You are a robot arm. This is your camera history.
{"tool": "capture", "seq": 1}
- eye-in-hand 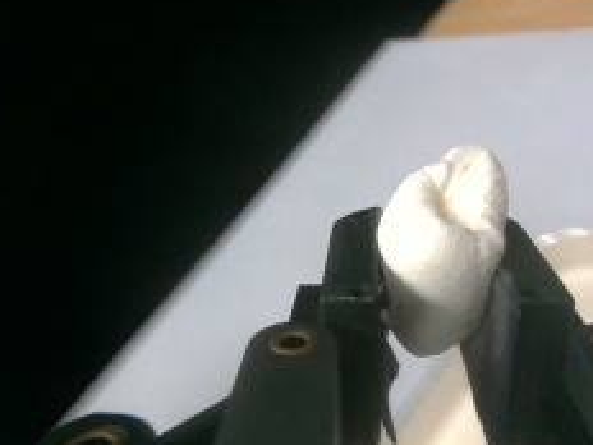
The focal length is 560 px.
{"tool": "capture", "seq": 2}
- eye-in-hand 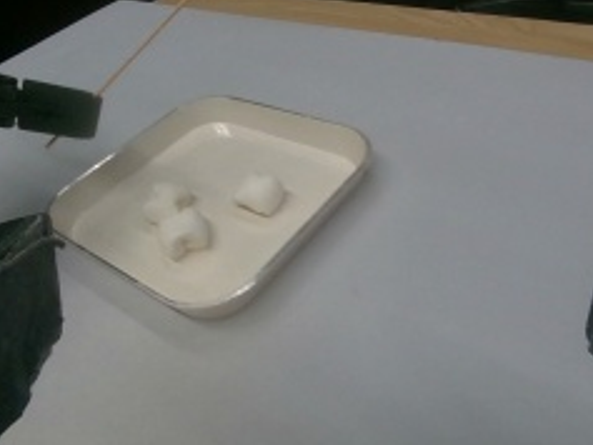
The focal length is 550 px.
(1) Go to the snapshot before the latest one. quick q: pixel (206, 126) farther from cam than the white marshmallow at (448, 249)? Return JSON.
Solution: {"value": true}
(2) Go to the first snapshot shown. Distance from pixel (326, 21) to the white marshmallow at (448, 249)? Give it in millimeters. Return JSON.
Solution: {"value_mm": 870}
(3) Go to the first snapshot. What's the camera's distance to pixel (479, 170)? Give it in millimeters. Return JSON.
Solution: {"value_mm": 95}
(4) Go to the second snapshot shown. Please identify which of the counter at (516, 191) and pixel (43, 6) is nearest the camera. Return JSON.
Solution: {"value": "counter at (516, 191)"}
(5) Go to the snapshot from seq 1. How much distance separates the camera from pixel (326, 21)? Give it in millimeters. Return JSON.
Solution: {"value_mm": 891}
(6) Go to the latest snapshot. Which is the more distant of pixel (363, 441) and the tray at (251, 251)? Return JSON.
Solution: {"value": "tray at (251, 251)"}
